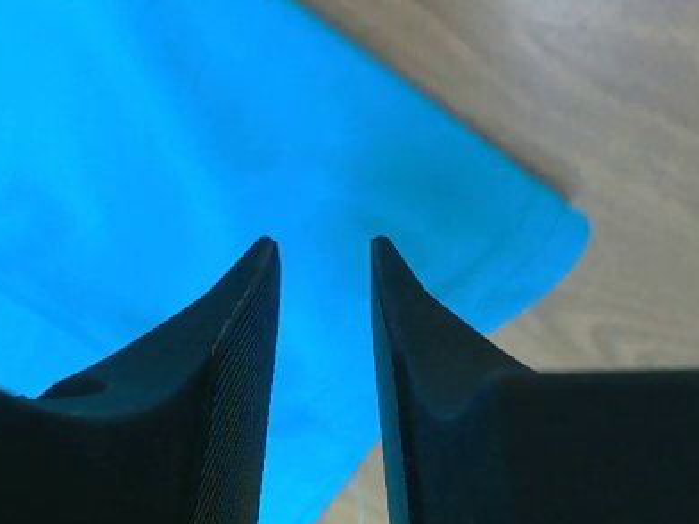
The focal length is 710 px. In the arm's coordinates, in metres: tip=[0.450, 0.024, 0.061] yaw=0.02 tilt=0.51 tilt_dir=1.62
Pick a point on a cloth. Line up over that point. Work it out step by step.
Cloth: pixel (49, 107)
Spot straight below the gripper: (330, 185)
Offset right in the picture ≈ -0.072 m
Offset up in the picture ≈ 0.021 m
Picture right, in the arm's axes = (cos(yaw), sin(yaw)) = (cos(0.02), sin(0.02)) = (1.000, 0.020)
Picture up, in the arm's axes = (-sin(yaw), cos(yaw)) = (-0.020, 1.000)
Move = offset right · picture right + offset up · picture up = -0.072 · (1.000, 0.020) + 0.021 · (-0.020, 1.000) = (-0.072, 0.020) m
New position = tip + move = (0.450, 0.024) + (-0.072, 0.020) = (0.378, 0.044) m
Distance to move = √((-0.072)² + 0.020²) = 0.075 m
Lined up already (within 0.02 m)? 0.075 ≥ 0.02, so no
